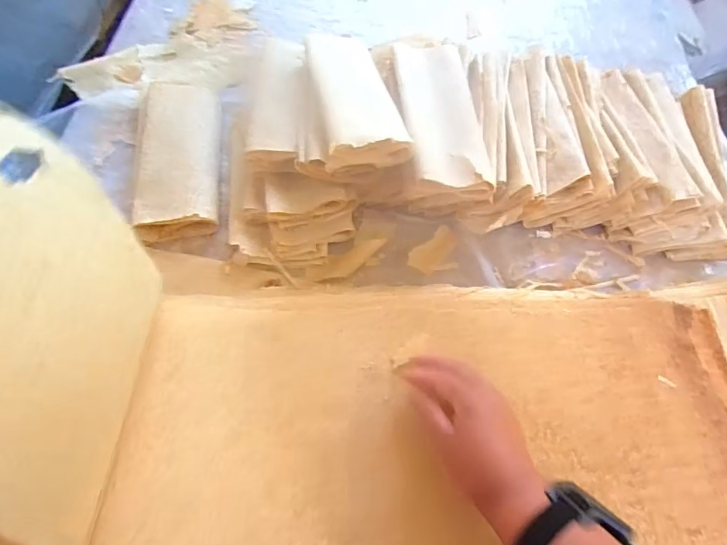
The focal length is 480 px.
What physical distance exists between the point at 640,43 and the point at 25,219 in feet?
3.249

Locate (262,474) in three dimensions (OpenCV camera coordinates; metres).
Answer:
(-0.094, 0.188, 0.454)

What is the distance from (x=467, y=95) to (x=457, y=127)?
0.193ft

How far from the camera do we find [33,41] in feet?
3.373

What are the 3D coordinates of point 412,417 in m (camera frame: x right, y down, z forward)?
(0.049, 0.145, 0.478)

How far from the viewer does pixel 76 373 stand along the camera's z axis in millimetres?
350

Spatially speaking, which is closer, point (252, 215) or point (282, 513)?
point (282, 513)

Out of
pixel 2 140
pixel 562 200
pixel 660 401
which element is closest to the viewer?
pixel 2 140

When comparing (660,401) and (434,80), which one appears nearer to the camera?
(660,401)

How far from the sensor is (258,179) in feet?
2.052

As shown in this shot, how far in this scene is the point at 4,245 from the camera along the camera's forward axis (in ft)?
0.955

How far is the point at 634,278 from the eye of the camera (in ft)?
1.965

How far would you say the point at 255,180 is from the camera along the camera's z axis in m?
0.627

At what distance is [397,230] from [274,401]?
275 mm

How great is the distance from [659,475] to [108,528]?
1.584 feet

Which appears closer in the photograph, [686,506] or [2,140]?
[2,140]

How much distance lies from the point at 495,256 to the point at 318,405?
0.945 ft

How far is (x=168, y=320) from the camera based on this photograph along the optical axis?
51.6 centimetres

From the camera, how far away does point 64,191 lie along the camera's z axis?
0.366 meters

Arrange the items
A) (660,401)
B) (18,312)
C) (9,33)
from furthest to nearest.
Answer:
1. (9,33)
2. (660,401)
3. (18,312)

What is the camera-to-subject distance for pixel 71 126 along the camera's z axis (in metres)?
0.765

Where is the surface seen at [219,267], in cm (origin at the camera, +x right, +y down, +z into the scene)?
(-17.4, -0.6, 59.7)

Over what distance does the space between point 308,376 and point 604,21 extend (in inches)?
35.19
